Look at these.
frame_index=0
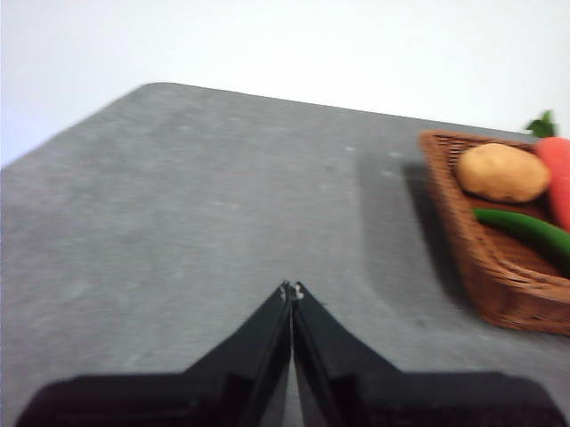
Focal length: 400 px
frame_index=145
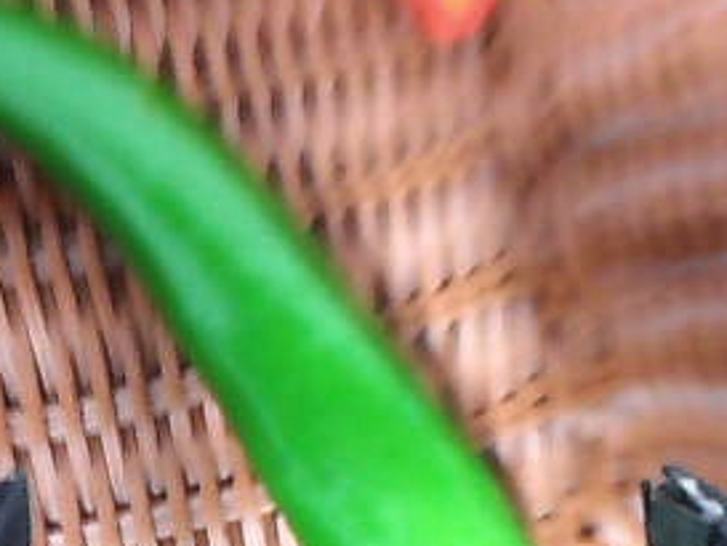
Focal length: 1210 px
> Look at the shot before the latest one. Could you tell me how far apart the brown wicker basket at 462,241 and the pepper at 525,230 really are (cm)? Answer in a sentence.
They're about 11.9 cm apart.
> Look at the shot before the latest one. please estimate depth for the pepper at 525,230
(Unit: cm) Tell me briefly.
38.2 cm from the camera.
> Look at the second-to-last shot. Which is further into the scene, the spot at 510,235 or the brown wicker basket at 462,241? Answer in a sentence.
That would be the spot at 510,235.
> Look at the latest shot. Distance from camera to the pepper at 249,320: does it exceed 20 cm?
No.
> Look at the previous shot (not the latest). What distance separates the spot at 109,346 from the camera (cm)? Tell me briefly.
Somewhere near 24.8 cm.
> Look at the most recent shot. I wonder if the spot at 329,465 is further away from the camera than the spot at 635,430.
No.
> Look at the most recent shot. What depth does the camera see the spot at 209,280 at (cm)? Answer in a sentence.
I'd estimate 16.6 cm.
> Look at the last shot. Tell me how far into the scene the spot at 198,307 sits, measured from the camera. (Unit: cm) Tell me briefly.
Estimated at 16.7 cm.
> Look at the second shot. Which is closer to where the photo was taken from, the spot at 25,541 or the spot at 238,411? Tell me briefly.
The spot at 25,541.
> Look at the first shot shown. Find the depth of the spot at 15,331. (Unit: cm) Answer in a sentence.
Its depth is about 24.8 cm.
